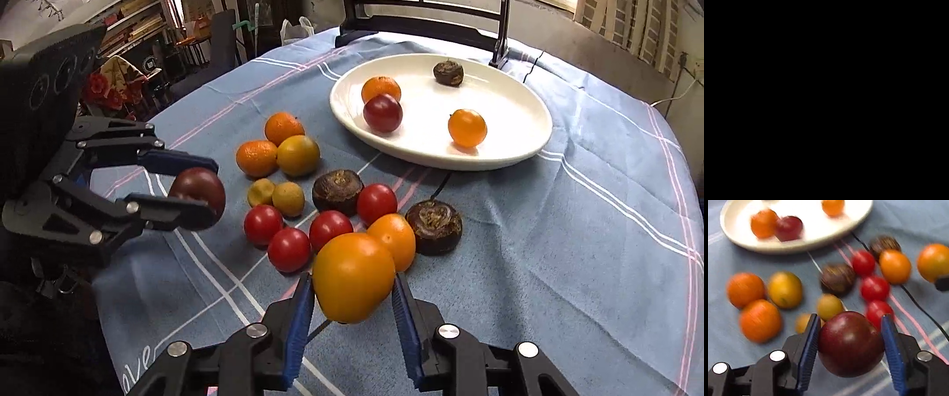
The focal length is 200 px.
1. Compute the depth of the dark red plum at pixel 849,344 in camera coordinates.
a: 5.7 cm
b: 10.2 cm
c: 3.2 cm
b
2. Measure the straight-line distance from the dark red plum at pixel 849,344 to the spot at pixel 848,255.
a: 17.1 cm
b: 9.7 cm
a
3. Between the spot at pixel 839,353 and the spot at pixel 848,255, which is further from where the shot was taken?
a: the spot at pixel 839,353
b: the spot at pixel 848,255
b
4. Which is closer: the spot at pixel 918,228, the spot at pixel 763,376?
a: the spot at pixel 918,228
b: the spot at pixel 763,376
b
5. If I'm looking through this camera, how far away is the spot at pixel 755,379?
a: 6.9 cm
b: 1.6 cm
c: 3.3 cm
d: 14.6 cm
a
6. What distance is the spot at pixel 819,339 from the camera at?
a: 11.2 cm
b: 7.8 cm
a
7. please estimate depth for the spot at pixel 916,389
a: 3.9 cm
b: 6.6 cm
b
